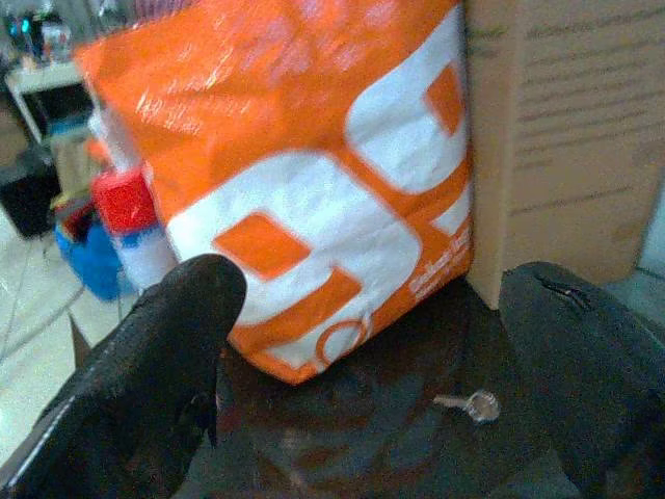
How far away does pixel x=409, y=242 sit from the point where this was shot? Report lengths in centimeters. 40.7cm.
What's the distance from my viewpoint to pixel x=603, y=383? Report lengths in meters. 0.066m.
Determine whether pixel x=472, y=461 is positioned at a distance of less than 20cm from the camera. No.
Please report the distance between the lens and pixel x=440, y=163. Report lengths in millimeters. 384mm.
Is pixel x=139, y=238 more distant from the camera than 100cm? No.
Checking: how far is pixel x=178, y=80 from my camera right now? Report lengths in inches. 11.4in.
